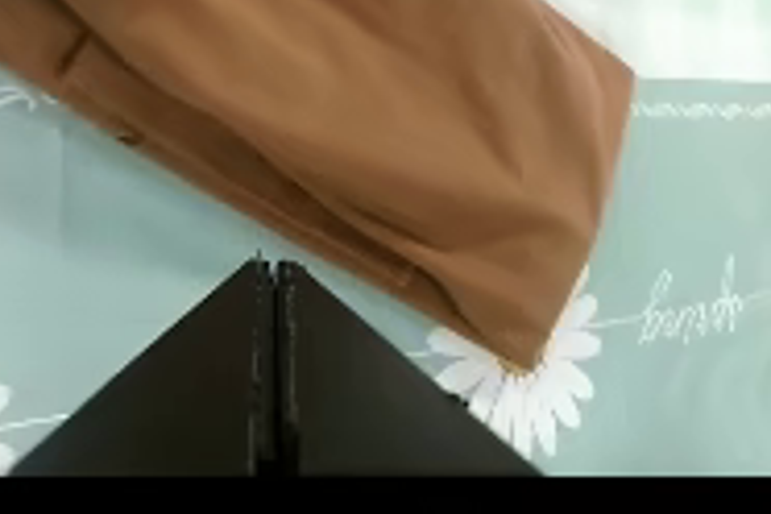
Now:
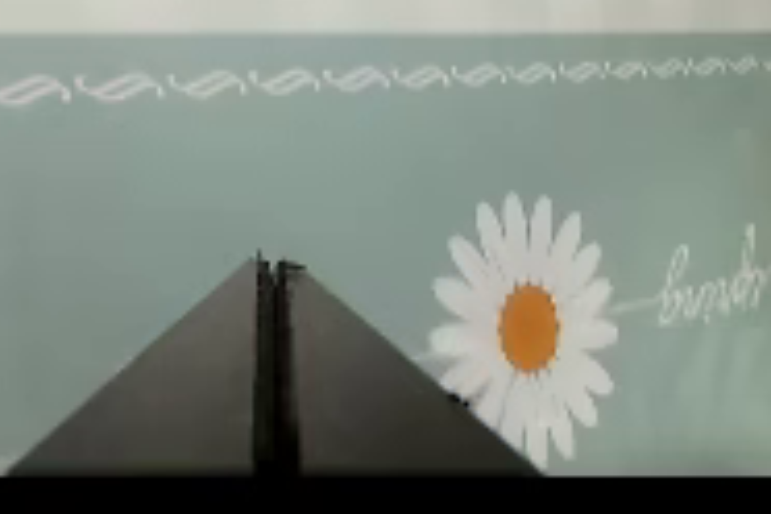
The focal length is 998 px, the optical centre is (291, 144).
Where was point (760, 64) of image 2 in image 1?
[746, 110]
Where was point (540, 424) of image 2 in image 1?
[527, 423]
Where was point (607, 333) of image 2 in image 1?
[591, 345]
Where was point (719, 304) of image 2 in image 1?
[698, 326]
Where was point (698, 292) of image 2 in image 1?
[679, 314]
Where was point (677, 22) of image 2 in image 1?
[669, 65]
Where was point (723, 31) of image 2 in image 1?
[711, 75]
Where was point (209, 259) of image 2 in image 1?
[238, 254]
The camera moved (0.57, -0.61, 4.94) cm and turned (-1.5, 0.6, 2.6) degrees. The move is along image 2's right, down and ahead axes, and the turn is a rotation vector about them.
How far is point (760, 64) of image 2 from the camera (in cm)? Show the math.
Same point in image 1: (746, 110)
Lens distortion: small
Without the rotation = (746, 110) rotated by (1.5, -0.6, -2.6) degrees = (732, 64)
Disparity in x = 732 - 760 = -28 px
Pixels from centre = 732 - 291 = 441 px
Depth = (focal length * move right - pixels from centre * move ahead) / disparity = (998 * 0.57 - 441 * 4.94) / (-28) = (568.86 - 2178.54) / (-28) = -1609.68 / (-28) = 57.5 cm
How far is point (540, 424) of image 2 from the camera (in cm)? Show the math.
Same point in image 1: (527, 423)
Lens distortion: small
Without the rotation = (527, 423) rotated by (1.5, -0.6, -2.6) degrees = (526, 384)
Disparity in y = 384 - 424 = -40 px
Pixels from centre = 384 - 144 = 240 px
Depth = (focal length * move down - pixels from centre * move ahead) / disparity = (998 * (-0.61) - 240 * 4.94) / (-40) = (-608.78 - 1185.6) / (-40) = -1794.38 / (-40) = 44.9 cm
